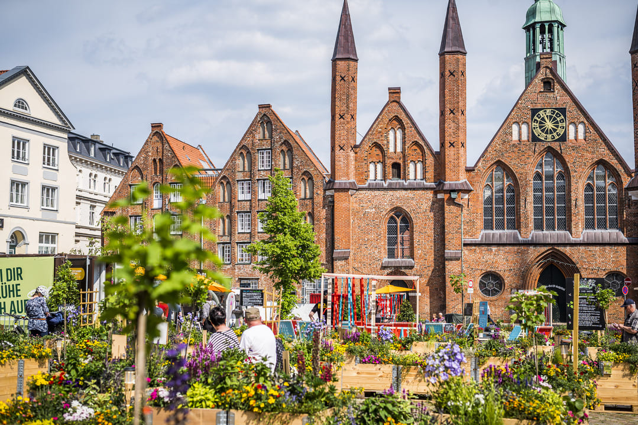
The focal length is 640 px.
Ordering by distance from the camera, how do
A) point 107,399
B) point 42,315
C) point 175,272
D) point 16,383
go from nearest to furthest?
point 175,272
point 107,399
point 16,383
point 42,315

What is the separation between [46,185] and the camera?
4078cm

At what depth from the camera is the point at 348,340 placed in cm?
1369

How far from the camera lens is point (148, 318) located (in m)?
3.84

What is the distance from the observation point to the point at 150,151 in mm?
40188

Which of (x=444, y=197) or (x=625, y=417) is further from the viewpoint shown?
(x=444, y=197)

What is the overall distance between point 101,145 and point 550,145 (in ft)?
120

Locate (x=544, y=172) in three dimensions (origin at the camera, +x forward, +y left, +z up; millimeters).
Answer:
(33125, -11765, 2094)

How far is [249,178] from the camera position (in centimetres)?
3725

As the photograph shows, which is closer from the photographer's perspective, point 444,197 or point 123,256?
point 123,256

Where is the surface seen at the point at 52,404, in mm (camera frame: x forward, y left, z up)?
(7816, 3270, -2355)

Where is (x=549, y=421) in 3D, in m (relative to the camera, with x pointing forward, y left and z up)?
(7.72, -2.79, -2.53)

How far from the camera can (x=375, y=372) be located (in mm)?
11883

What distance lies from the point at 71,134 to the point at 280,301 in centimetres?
3143

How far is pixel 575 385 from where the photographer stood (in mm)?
9773

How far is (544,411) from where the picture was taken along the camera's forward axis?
771cm

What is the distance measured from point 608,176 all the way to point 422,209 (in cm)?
959

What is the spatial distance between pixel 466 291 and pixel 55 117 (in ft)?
93.2

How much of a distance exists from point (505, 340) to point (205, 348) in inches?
346

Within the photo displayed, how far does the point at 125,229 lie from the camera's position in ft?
97.1

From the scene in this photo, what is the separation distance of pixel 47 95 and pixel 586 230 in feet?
109

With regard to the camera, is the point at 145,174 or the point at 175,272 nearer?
the point at 175,272

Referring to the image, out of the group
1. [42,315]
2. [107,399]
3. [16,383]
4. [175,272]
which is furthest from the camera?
[42,315]
